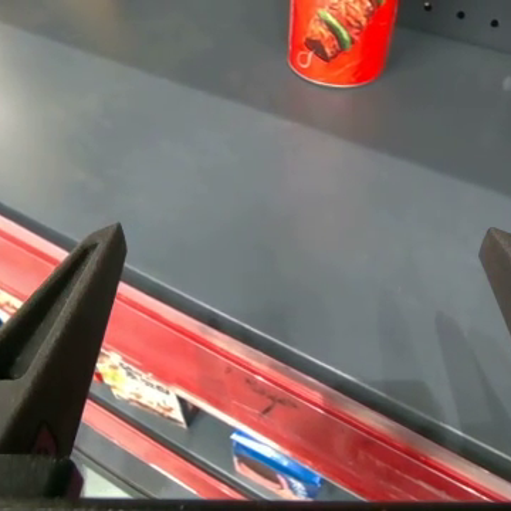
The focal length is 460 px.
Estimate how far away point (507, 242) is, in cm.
11.5
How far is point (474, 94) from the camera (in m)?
0.302
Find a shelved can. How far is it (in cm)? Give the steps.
Position in the image: (339, 33)
Edges: (288, 43), (389, 43)
Span in pixels = 389 - 288 = 101 px
True span ≈ 6.7 cm
Distance = focal length · true span / span in pixels = 460 · 6.7 / 101 = 30.5 cm
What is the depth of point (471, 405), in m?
0.189
